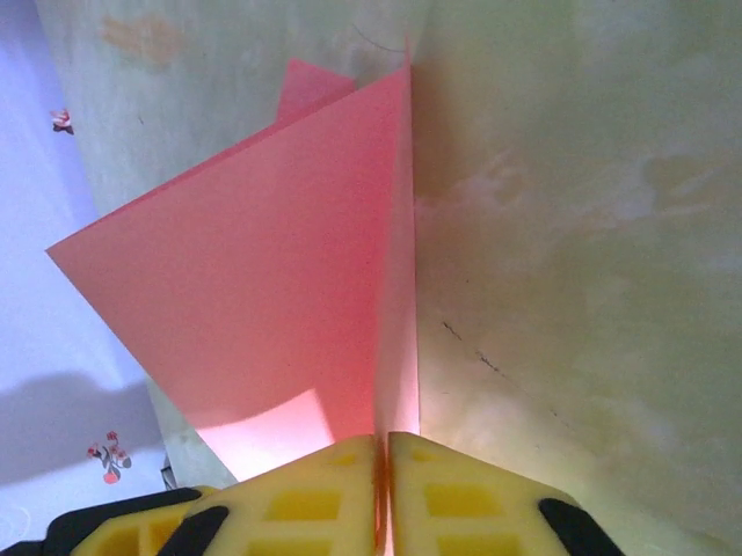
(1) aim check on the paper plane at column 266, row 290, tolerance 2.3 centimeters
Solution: No
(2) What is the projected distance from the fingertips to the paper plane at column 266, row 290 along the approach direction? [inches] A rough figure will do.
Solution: The paper plane at column 266, row 290: 2 inches.
